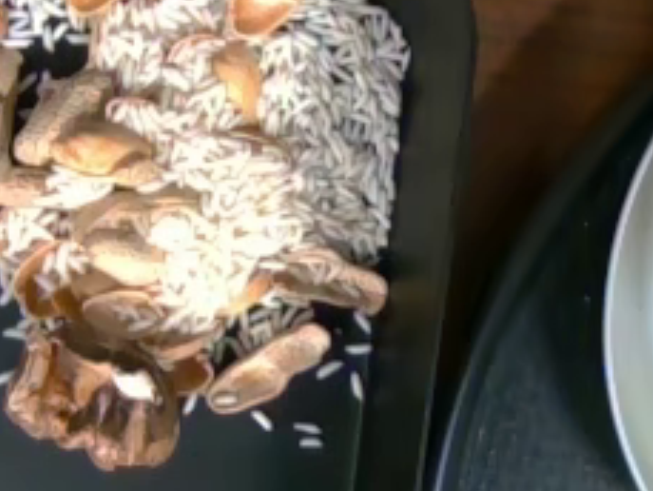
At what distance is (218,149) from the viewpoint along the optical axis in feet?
0.725

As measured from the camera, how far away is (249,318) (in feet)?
0.770

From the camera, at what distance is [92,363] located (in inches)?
8.17

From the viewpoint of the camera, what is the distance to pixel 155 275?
0.721 ft

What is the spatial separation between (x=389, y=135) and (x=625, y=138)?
0.195 ft

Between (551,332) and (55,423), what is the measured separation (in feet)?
0.395

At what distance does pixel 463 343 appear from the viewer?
0.231 m

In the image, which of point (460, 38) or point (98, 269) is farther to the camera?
point (98, 269)

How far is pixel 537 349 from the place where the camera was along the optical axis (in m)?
0.237

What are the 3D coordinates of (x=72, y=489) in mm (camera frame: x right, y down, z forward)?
(-60, 59, 235)

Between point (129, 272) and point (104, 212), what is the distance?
1.5cm

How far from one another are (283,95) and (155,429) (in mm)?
83

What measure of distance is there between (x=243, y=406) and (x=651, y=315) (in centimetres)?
10.4

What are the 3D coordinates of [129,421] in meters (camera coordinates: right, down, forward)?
(-0.041, 0.038, 0.207)

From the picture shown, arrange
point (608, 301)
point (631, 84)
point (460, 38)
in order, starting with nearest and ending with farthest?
point (460, 38) < point (608, 301) < point (631, 84)

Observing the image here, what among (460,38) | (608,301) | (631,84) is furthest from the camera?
(631,84)

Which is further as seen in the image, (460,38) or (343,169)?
(343,169)

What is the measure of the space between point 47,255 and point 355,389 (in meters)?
0.080

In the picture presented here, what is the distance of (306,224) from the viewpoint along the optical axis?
228 millimetres

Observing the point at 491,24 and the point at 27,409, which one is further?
the point at 491,24

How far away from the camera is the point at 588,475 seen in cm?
24.2

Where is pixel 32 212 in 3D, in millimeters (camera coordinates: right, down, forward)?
(-66, -8, 225)

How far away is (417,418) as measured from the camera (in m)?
0.207
